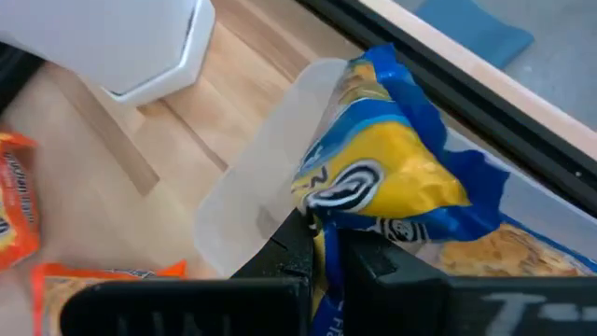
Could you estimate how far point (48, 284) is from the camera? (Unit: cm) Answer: 24.7
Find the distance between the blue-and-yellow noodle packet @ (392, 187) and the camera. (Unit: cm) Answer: 7.3
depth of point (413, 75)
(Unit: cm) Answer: 19.8
